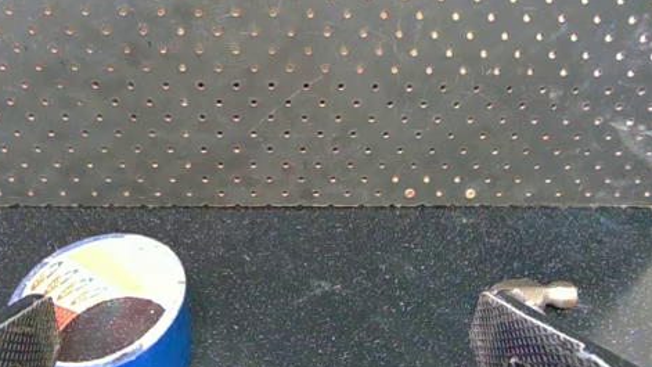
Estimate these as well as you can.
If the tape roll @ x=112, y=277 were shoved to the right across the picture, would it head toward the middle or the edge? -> the middle
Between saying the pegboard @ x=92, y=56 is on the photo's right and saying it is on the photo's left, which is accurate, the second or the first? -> the second
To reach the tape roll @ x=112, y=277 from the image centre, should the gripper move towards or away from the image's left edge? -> towards
